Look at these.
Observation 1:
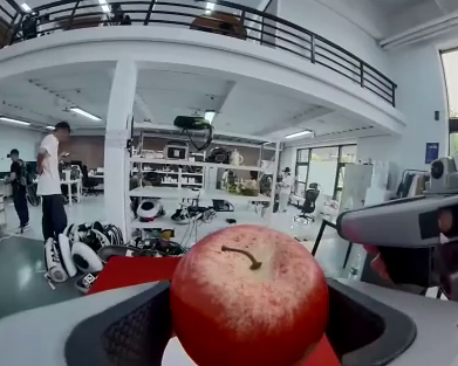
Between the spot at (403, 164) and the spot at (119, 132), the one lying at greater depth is the spot at (403, 164).
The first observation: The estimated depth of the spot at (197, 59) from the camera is 6.5 ft.
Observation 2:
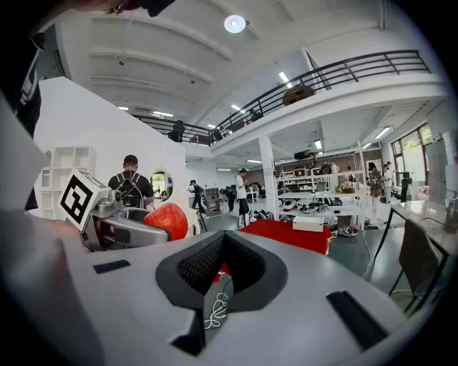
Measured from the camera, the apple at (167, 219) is 0.5 ft away.
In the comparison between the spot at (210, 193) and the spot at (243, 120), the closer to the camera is the spot at (243, 120).
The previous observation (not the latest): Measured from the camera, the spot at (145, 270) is 1.9 ft away.
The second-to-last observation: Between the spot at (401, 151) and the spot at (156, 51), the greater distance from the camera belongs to the spot at (401, 151).
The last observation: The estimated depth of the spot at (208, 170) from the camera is 18.1 ft.
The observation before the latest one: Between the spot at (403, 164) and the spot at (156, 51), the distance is 16.9 ft.
